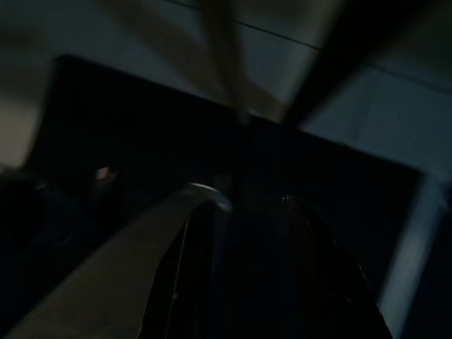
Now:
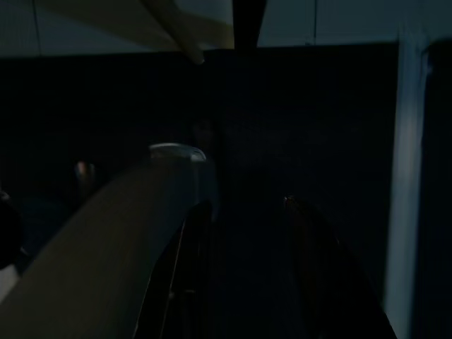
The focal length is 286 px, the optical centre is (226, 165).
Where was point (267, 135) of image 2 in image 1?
[278, 208]
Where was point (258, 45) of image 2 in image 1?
[299, 128]
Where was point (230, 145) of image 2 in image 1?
[242, 204]
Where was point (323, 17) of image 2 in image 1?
[364, 126]
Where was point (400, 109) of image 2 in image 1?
[409, 233]
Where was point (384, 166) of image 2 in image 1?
[378, 280]
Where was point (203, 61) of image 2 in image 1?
[247, 123]
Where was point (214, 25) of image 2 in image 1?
[267, 98]
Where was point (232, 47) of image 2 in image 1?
[277, 121]
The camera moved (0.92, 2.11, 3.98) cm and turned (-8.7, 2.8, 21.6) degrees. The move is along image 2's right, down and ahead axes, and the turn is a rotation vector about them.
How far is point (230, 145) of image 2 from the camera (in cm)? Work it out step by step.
Match in image 1: (242, 204)
Lens distortion: small
Corrected for the turn = (242, 204) rotated by (8.7, -2.8, -21.6) degrees = (233, 155)
Shift in y = 155 - 145 = 10 px
Pixels from centre = 155 - 165 = -10 px
Depth = (focal length · move down - pixels from centre · move ahead) / shift = (286 · 2.11 - (-10) · 3.98) / 10 = (603.46 - (-39.8)) / 10 = 643.26 / 10 = 64.3 cm
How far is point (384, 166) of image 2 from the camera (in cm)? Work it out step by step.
Match in image 1: (378, 280)
Lens distortion: small
Corrected for the turn = (378, 280) rotated by (8.7, -2.8, -21.6) degrees = (378, 174)
Shift in y = 174 - 166 = 8 px, too small to triangulate
Depth ≈ 64.1 cm
